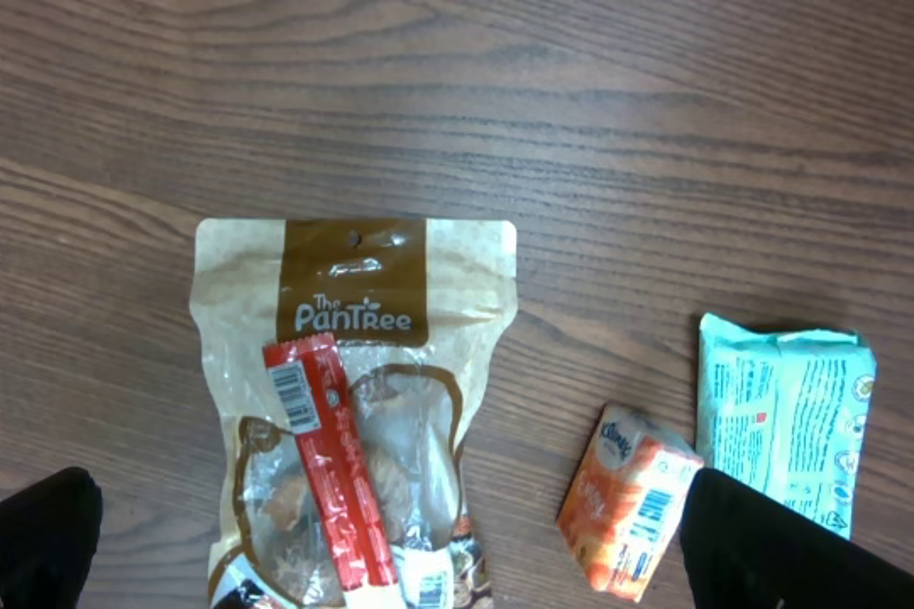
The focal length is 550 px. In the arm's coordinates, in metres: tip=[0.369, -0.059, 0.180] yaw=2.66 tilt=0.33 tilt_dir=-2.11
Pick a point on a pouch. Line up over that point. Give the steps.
Pouch: at (356, 288)
Going straight down, the gripper lands at: (374, 333)
Offset right in the image ≈ -0.009 m
Offset up in the image ≈ 0.020 m
Image right, in the arm's axes = (cos(yaw), sin(yaw)) = (cos(2.66), sin(2.66)) = (-0.886, 0.463)
Image up, in the arm's axes = (-sin(yaw), cos(yaw)) = (-0.463, -0.886)
Move = offset right * image right + offset up * image up = -0.009 * (-0.886, 0.463) + 0.020 * (-0.463, -0.886) = (-0.001, -0.022) m
Goal = tip + move = (0.369, -0.059) + (-0.001, -0.022) = (0.368, -0.081) m
Distance to move = sqrt((-0.001)^2 + (-0.022)^2) = 0.022 m
Lined up to begin with (within 0.02 m)? 0.022 >= 0.02, so no
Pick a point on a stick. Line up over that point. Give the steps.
Stick: at (330, 457)
Going straight down, the gripper lands at: (374, 333)
Offset right in the image ≈ -0.020 m
Offset up in the image ≈ -0.057 m
Image right, in the arm's axes = (cos(yaw), sin(yaw)) = (cos(2.66), sin(2.66)) = (-0.886, 0.463)
Image up, in the arm's axes = (-sin(yaw), cos(yaw)) = (-0.463, -0.886)
Move = offset right * image right + offset up * image up = -0.020 * (-0.886, 0.463) + (-0.057) * (-0.463, -0.886) = (0.044, 0.041) m
Goal = tip + move = (0.369, -0.059) + (0.044, 0.041) = (0.413, -0.018) m
Distance to move = sqrt(0.044^2 + 0.041^2) = 0.060 m
Lined up to begin with (within 0.02 m)? 0.060 >= 0.02, so no
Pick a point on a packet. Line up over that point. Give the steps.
Packet: at (779, 423)
Going straight down, the gripper lands at: (374, 333)
Offset right in the image ≈ 0.196 m
Offset up in the image ≈ -0.043 m
Image right, in the arm's axes = (cos(yaw), sin(yaw)) = (cos(2.66), sin(2.66)) = (-0.886, 0.463)
Image up, in the arm's axes = (-sin(yaw), cos(yaw)) = (-0.463, -0.886)
Move = offset right * image right + offset up * image up = 0.196 * (-0.886, 0.463) + (-0.043) * (-0.463, -0.886) = (-0.154, 0.129) m
Goal = tip + move = (0.369, -0.059) + (-0.154, 0.129) = (0.215, 0.070) m
Distance to move = sqrt((-0.154)^2 + 0.129^2) = 0.201 m
Lined up to begin with (within 0.02 m)? 0.201 >= 0.02, so no
